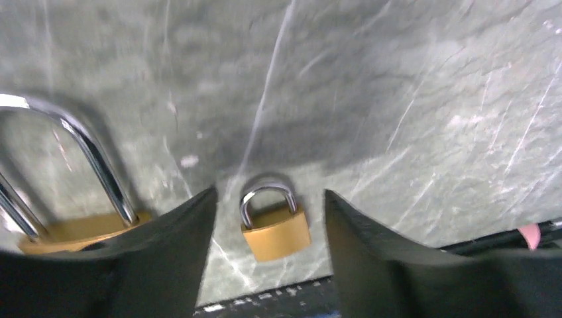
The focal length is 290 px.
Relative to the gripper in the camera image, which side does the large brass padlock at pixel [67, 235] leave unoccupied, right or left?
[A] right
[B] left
A
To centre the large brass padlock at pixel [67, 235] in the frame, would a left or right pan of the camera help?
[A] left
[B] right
A
